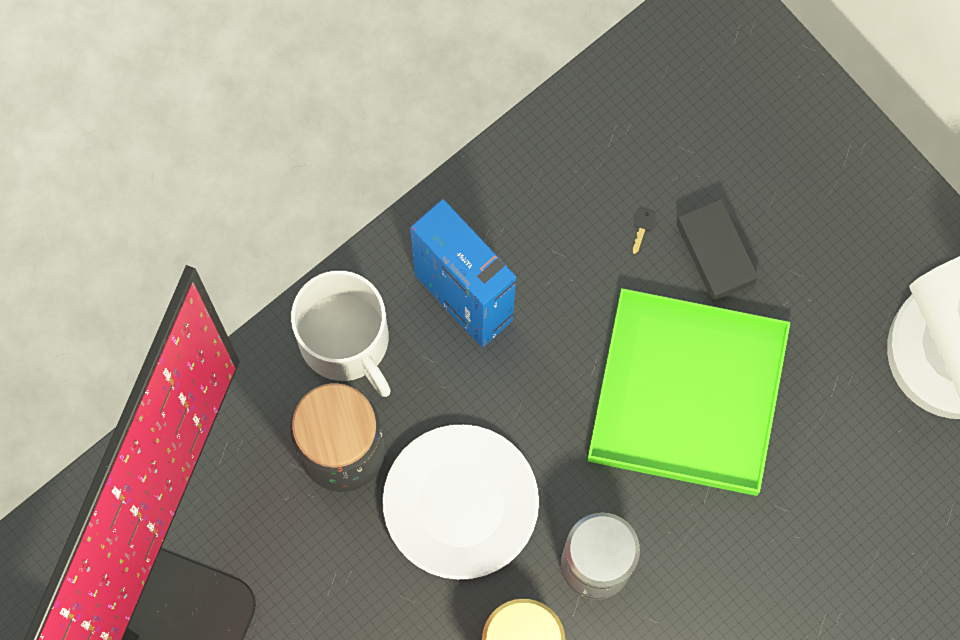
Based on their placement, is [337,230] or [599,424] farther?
[337,230]

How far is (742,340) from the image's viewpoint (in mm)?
2250

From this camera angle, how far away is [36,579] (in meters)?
2.201

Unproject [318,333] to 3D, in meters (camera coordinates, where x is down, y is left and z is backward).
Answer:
(0.013, 0.155, -2.249)

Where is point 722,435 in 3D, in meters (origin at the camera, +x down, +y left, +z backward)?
(0.110, -0.230, -2.230)

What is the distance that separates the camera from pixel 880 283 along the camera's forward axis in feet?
7.436

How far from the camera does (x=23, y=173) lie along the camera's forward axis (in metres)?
3.226

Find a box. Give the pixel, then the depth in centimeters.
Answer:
(463, 273), 208.0 centimeters

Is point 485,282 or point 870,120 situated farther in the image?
point 870,120

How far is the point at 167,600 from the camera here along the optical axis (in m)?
2.187

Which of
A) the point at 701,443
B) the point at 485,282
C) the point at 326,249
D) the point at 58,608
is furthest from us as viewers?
the point at 326,249

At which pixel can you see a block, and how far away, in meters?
(717, 250), 2.246 meters

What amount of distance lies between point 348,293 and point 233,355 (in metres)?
0.222

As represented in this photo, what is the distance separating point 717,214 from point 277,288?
1066 millimetres

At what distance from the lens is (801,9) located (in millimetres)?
2488

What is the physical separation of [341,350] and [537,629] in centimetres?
34.7

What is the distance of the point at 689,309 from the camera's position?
2.257 metres

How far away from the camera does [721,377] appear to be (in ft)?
7.357

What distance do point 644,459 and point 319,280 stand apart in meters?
0.351
